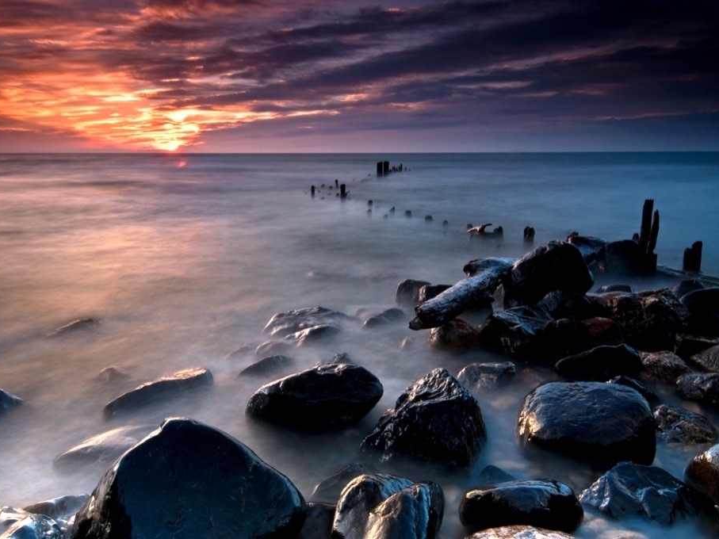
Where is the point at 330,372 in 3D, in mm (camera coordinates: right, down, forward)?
(-245, 856, 4147)

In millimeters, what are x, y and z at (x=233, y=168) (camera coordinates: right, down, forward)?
(-16256, -13029, 63781)

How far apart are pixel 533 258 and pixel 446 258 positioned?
14.1 feet

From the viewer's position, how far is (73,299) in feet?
27.0

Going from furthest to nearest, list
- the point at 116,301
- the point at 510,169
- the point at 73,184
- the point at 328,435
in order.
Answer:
the point at 510,169, the point at 73,184, the point at 116,301, the point at 328,435

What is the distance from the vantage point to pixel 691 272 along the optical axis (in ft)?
32.3

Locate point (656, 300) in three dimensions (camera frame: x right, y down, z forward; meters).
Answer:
(3.28, 0.35, 5.58)

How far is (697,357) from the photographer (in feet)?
16.7

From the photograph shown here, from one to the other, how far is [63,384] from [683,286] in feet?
27.7

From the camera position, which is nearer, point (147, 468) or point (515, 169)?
point (147, 468)

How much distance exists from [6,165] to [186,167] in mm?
23541

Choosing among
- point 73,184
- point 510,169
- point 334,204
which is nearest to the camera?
point 334,204

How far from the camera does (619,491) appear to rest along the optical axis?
10.4 ft

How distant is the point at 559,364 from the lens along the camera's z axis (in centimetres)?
490

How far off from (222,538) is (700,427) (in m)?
3.63

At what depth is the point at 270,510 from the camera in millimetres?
2668

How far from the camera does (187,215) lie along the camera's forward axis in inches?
751

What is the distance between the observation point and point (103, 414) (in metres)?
4.50

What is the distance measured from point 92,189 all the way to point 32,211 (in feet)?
42.5

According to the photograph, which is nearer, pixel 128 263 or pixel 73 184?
pixel 128 263

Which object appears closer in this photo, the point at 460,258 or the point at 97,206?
the point at 460,258

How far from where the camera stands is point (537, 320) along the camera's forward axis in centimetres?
551

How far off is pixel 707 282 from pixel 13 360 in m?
10.2
